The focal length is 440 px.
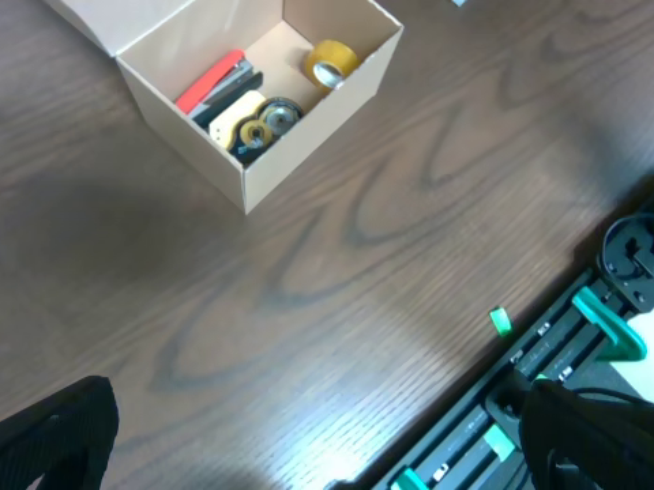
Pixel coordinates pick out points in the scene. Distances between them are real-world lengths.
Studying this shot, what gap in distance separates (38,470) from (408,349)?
0.356 metres

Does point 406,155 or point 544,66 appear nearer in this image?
point 406,155

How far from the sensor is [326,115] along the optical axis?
37.6 centimetres

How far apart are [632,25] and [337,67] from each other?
0.400 m

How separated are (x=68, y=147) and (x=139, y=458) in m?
0.283

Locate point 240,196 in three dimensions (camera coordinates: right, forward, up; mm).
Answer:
(-74, 376, 41)

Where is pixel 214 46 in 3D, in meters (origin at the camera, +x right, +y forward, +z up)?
(-0.108, 0.420, 0.190)

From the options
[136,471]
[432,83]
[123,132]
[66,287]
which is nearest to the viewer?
[136,471]

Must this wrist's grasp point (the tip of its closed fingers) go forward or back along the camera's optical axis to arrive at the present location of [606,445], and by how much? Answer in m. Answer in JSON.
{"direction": "back", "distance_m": 0.026}

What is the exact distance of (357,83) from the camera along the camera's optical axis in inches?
14.92

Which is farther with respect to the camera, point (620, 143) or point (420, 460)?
point (620, 143)

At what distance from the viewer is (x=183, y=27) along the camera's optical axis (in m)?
0.366

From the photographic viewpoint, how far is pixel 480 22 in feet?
1.681

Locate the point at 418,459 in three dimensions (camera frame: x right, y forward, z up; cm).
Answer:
(7.5, 36.1, -17.5)

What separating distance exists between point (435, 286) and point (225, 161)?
0.224 metres

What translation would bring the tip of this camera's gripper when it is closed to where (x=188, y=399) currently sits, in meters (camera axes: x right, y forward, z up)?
(-0.112, 0.269, -0.095)

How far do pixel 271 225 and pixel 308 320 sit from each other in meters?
0.094

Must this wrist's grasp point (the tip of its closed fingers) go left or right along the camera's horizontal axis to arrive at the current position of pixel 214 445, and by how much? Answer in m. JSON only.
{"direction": "left", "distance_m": 0.088}

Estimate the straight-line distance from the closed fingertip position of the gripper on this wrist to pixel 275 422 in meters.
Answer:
0.299

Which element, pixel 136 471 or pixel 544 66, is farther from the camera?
pixel 544 66

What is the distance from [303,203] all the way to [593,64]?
0.387m

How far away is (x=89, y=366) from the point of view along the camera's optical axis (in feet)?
1.178

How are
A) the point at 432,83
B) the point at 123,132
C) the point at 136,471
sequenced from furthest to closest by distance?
1. the point at 432,83
2. the point at 123,132
3. the point at 136,471

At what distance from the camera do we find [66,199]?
39.2 cm

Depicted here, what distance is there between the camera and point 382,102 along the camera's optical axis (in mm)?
464

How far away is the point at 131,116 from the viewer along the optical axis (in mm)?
421

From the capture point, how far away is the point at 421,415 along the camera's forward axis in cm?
38.7
